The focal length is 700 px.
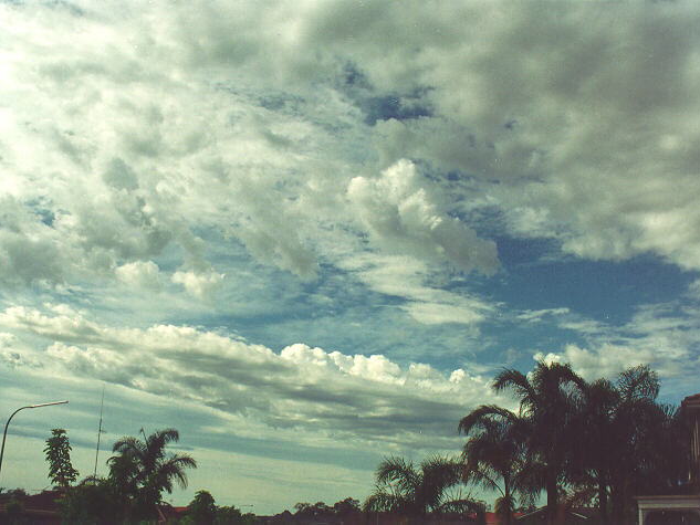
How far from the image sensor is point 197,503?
4204 cm

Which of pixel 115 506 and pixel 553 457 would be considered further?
pixel 115 506

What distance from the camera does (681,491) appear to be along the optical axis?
3272cm

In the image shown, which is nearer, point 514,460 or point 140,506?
point 514,460

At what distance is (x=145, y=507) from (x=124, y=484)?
6.13 ft

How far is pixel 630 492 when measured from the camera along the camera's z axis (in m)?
34.9

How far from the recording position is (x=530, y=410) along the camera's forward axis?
34.6 metres

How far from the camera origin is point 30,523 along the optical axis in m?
40.1

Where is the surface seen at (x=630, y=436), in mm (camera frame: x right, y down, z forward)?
(13487, 8334, 33760)

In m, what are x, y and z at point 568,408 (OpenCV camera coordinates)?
(10.67, 7.11, 34.27)

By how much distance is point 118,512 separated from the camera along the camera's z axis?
1583 inches

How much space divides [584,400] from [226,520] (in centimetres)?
2136

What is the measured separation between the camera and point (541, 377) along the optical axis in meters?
34.8

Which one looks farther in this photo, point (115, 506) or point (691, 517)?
point (115, 506)

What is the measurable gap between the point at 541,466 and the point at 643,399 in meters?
6.02

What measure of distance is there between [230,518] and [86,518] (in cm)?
828

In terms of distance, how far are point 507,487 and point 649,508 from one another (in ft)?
25.8

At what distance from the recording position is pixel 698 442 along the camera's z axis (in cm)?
2754

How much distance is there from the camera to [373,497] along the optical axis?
113 feet

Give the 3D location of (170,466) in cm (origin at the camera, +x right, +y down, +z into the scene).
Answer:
(-1355, 1548, 5334)

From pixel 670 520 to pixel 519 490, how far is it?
768 cm
